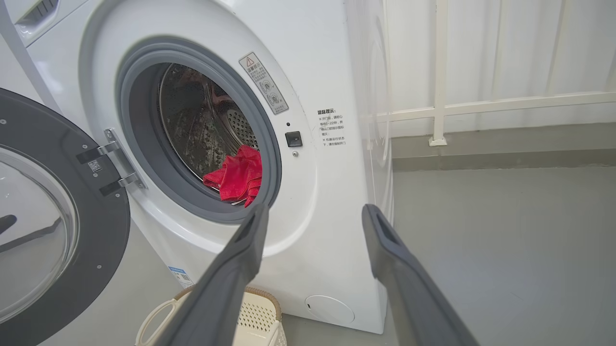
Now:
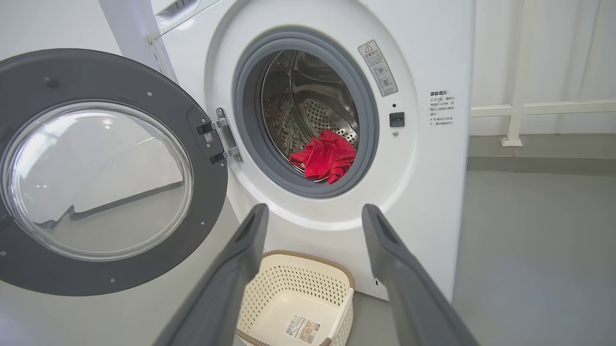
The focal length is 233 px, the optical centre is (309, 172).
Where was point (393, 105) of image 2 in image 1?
[287, 123]
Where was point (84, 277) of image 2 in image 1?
out of view
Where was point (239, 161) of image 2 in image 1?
[143, 188]
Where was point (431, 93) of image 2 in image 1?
[318, 112]
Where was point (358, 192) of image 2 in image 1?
[273, 215]
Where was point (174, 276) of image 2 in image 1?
[92, 321]
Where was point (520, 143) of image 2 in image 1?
[445, 142]
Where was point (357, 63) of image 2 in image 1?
[242, 78]
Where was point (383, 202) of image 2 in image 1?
[297, 225]
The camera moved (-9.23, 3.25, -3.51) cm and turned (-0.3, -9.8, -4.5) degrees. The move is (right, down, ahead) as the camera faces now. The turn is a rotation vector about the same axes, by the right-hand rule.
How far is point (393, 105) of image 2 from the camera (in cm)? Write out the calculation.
In image 1: (287, 123)
Lens distortion: small
Without the rotation = (287, 123) rotated by (0.3, 9.8, 4.5) degrees = (331, 122)
Disparity in x = 331 − 393 = -62 px
Pixels from centre = 331 − 309 = 22 px
Depth = (focal length × move right − pixels from centre × move ahead) / disparity = (233 × (-9.23) − 22 × (-3.51)) / (-62) = (-2150.59 − (-77.22)) / (-62) = -2073.37 / (-62) = 33.4 cm
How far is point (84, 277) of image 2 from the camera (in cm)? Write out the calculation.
In image 1: out of view, so can't triangulate
Estimated depth ≈ 37.9 cm
